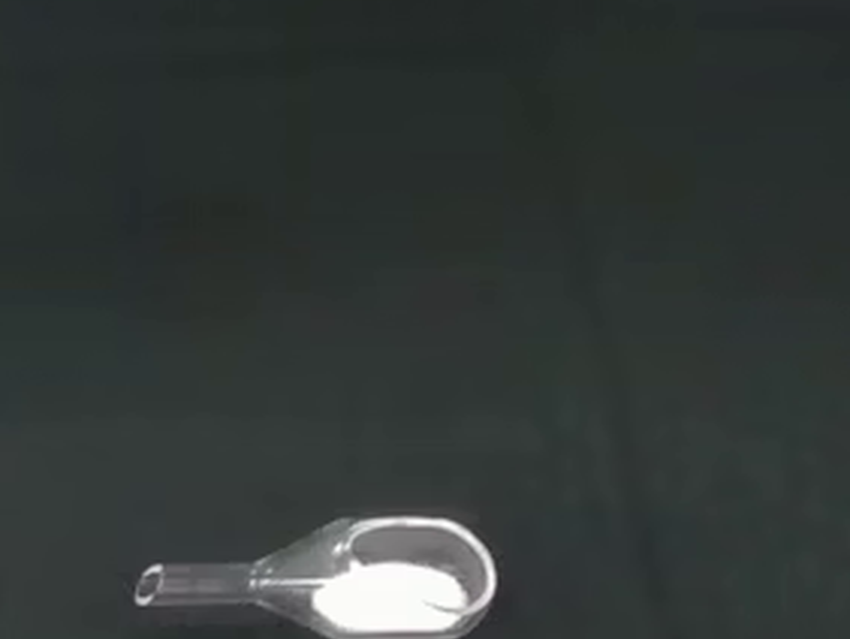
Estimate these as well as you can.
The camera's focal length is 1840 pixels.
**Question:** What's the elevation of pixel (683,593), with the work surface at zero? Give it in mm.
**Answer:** About 0 millimeters.

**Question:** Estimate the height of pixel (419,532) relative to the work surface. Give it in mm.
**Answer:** About 17 millimeters.

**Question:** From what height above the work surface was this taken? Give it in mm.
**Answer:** About 476 millimeters.

